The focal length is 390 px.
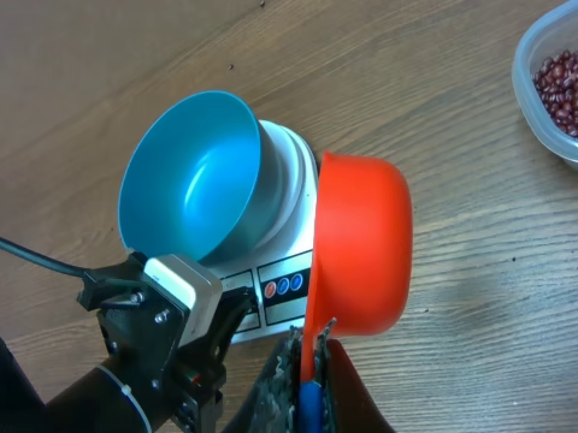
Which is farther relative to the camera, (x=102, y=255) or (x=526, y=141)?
(x=102, y=255)

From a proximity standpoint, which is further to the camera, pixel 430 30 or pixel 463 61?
pixel 430 30

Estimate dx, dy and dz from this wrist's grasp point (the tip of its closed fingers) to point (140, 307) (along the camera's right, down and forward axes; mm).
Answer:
(-89, 16, 129)

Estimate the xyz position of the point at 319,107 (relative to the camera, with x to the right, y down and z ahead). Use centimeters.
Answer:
(3.4, -11.8, 42.3)

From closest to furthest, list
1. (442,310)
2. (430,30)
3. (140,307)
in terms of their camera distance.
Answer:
(140,307) → (442,310) → (430,30)

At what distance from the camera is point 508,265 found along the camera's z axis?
10.99 inches

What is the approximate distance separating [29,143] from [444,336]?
809 mm

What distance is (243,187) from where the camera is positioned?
1.288 feet

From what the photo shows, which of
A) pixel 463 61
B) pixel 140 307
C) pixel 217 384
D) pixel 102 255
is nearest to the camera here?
pixel 140 307

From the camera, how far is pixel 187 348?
0.818 ft

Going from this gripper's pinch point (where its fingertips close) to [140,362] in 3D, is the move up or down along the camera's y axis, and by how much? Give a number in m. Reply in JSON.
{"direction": "down", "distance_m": 0.053}

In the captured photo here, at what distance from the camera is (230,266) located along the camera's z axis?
1.289 ft

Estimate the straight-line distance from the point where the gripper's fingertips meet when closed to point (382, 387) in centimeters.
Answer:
24.1

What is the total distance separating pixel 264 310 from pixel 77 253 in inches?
14.13

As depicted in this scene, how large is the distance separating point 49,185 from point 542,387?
0.74 meters

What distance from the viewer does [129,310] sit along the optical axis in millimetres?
228

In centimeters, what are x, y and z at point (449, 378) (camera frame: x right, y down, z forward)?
(11.9, 12.0, 27.9)

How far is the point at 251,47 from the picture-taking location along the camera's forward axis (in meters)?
0.52

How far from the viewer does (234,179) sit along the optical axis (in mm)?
401

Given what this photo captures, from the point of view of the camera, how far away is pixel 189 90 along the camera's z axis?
1.835 ft

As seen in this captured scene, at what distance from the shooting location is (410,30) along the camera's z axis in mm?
389

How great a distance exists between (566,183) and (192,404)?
300mm

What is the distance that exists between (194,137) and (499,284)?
1.024 feet

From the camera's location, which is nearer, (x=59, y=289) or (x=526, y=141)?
(x=526, y=141)

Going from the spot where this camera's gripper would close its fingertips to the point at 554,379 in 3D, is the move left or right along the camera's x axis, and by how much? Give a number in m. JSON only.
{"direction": "right", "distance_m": 0.169}

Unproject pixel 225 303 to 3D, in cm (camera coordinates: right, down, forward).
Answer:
(-4.8, 6.7, 30.5)

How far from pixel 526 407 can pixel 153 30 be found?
616mm
